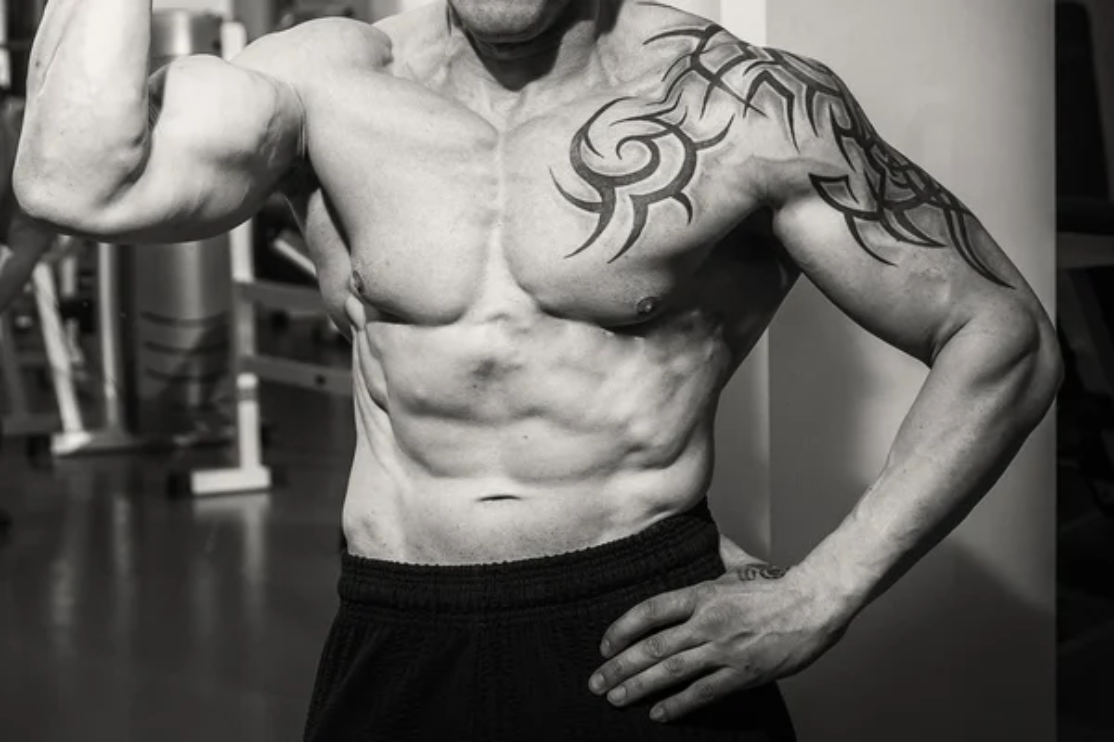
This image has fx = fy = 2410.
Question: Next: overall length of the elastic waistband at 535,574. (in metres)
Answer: 0.33m

